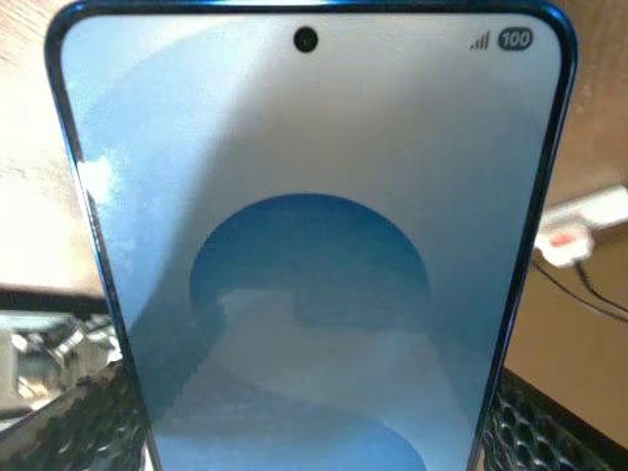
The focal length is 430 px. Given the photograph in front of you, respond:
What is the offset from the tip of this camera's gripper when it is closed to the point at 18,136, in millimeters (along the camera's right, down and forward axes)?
(-144, -82, 112)

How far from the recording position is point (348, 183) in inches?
2.62

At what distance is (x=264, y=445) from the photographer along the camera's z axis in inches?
3.64

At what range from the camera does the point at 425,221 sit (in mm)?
69

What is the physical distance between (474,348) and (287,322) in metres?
0.036

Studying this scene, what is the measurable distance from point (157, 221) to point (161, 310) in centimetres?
1.8

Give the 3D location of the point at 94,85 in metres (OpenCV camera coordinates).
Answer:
(-0.031, -0.021, 0.061)

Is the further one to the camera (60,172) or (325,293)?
(60,172)

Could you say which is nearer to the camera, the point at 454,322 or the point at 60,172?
the point at 454,322

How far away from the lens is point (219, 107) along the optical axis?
62mm

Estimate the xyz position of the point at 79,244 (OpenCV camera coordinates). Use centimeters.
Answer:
(-18.3, 0.7, 33.3)

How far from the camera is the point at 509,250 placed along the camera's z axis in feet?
0.232

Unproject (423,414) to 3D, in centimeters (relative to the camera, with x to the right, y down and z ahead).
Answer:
(2.3, 3.7, 8.7)

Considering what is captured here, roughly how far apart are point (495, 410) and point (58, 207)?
0.283 metres

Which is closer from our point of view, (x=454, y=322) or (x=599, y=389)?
(x=454, y=322)

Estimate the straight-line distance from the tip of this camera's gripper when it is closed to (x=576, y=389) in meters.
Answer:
0.880

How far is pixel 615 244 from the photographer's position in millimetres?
813

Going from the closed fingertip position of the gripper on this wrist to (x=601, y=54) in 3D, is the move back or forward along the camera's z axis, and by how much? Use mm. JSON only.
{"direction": "forward", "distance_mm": 140}

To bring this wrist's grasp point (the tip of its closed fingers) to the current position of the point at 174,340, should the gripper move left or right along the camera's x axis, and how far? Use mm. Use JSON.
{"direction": "left", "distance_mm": 27}

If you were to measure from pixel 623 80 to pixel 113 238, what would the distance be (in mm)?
318

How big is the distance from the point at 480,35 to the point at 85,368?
58.0 centimetres

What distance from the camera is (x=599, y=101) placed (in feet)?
0.932

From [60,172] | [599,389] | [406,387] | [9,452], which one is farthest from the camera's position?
[599,389]

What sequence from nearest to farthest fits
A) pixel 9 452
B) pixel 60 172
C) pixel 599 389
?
1. pixel 9 452
2. pixel 60 172
3. pixel 599 389

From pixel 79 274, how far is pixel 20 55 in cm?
27.1

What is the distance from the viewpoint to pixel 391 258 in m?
0.072

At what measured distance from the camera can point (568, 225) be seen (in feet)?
1.580
